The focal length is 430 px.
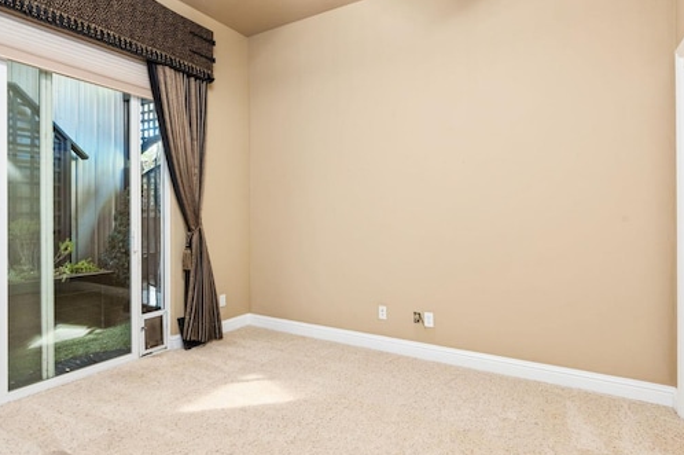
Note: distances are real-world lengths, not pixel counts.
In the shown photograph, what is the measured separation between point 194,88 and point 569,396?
144 inches

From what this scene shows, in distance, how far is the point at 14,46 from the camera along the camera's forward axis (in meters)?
2.50

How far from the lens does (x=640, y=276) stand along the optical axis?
274 cm

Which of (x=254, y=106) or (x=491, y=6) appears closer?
(x=491, y=6)

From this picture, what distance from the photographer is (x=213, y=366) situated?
3250 millimetres

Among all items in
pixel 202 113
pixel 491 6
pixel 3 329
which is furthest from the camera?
pixel 202 113

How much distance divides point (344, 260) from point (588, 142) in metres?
2.07

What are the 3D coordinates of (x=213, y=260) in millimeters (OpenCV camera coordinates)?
(-1216, 309, 4037)

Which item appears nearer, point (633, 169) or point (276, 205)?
point (633, 169)

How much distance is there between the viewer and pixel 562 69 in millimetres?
2894

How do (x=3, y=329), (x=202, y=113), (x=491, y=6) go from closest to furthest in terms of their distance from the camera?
(x=3, y=329) < (x=491, y=6) < (x=202, y=113)

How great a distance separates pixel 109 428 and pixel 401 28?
3.42 meters

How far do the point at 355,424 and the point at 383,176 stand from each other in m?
1.96

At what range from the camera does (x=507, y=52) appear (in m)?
3.06

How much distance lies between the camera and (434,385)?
2953 millimetres

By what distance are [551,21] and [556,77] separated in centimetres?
38

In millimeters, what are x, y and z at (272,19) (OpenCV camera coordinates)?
(-653, -1941, 3958)

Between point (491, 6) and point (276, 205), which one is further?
point (276, 205)

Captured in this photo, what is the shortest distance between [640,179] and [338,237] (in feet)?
7.36

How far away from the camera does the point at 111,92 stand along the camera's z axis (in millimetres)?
3218

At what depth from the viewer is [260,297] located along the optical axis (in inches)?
173

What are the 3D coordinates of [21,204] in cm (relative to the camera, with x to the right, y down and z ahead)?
(-204, -15, 266)

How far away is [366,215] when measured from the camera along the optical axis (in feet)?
12.3
